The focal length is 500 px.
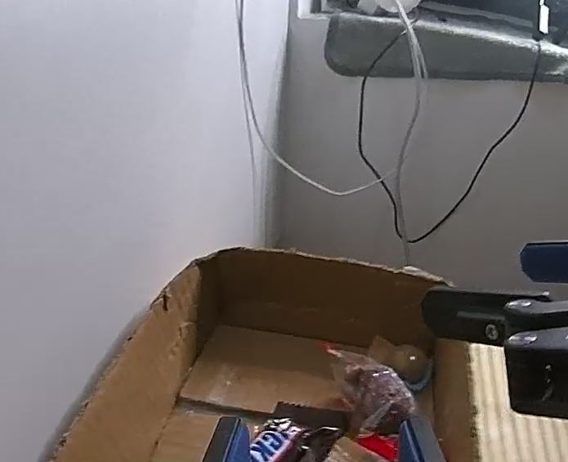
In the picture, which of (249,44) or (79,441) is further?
(249,44)

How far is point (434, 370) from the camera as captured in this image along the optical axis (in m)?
0.297

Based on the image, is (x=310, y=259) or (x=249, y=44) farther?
(x=249, y=44)

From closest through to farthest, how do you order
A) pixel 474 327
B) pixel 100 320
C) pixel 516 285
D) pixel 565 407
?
pixel 565 407
pixel 474 327
pixel 100 320
pixel 516 285

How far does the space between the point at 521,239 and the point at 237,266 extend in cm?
50.5

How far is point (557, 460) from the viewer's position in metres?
0.245

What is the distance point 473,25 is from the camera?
0.661m

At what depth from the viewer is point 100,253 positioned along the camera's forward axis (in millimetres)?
249

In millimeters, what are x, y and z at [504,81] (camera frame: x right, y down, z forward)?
(279, -202, 589)

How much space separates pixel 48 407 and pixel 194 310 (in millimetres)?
133

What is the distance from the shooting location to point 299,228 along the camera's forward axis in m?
0.744

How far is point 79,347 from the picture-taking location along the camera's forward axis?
23.1 centimetres

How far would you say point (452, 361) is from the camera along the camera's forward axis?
267mm

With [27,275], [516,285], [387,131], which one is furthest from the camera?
[516,285]

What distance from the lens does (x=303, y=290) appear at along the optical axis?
1.099 feet

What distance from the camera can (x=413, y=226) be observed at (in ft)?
2.309

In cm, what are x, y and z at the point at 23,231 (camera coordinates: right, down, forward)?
(-10.5, -0.3, 18.4)

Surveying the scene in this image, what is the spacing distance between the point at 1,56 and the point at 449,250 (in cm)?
65.9

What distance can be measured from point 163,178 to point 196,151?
0.062m

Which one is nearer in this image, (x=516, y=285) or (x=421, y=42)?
(x=421, y=42)

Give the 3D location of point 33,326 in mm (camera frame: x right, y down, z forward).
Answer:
(-108, 37, 193)

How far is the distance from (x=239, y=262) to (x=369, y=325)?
9.7cm

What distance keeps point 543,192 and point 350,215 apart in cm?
28.1
